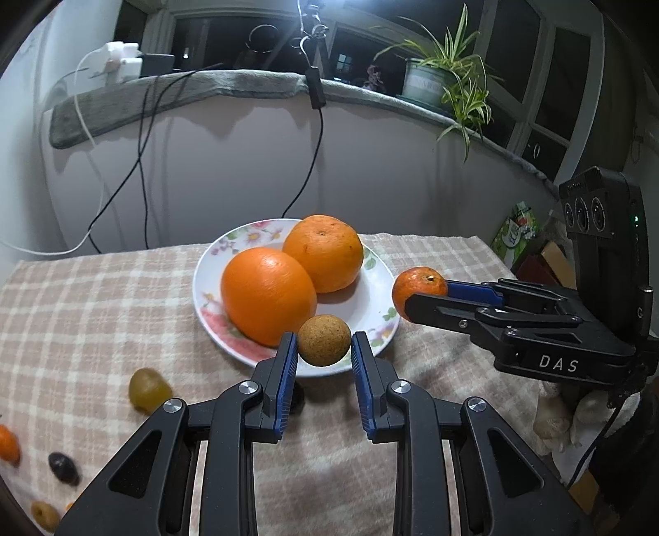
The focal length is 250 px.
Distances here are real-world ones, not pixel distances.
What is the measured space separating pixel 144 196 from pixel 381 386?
43.0 centimetres

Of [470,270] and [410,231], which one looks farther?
[410,231]

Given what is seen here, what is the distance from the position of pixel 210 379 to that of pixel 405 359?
6.35 inches

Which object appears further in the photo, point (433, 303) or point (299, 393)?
point (299, 393)

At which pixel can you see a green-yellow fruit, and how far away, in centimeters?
[148, 390], 11.8 centimeters

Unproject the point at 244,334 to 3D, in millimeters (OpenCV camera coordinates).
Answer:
(-57, 43, 173)

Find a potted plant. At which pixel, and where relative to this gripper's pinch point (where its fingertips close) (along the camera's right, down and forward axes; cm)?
(433,83), offset (22.6, -43.1, 25.0)

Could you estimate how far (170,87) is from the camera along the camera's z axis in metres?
0.23

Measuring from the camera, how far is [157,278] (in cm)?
21.3

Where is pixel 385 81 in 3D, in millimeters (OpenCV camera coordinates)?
(271, -859, 871)

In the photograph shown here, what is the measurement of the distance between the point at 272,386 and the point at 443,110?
1.877 feet

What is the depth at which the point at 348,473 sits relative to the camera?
0.419ft

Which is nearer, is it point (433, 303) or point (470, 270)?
point (433, 303)

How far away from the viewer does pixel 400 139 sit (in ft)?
1.34

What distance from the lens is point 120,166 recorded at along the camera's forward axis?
10.88 inches

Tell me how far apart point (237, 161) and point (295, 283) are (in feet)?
0.95

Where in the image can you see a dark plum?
[64, 468]

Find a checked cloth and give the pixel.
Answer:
(82, 313)

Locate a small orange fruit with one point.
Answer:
[7,447]

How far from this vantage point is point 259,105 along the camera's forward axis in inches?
11.92

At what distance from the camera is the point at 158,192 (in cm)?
33.6

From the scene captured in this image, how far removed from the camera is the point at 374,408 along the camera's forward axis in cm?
7.2

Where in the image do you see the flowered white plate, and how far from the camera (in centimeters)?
(375, 307), 21.8 centimeters
